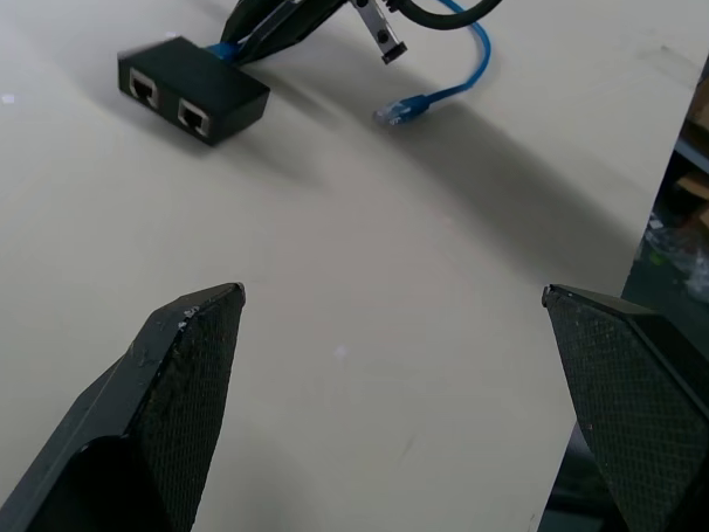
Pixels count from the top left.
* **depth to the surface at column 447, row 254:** 20.6 cm
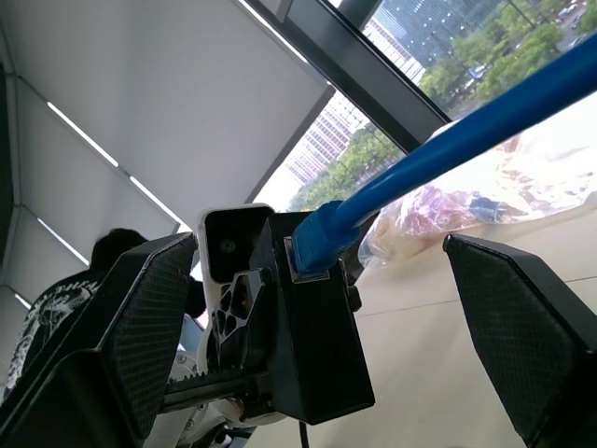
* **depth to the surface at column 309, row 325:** 11.0 cm
